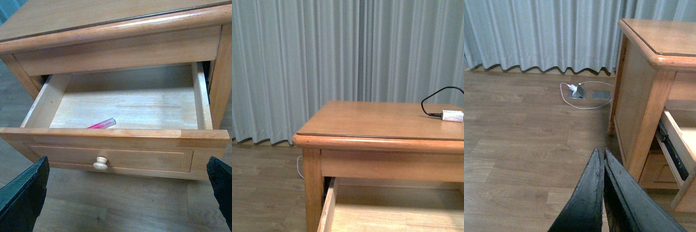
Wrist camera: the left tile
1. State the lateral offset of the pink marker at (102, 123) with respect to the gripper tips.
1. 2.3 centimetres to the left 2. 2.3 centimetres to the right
1
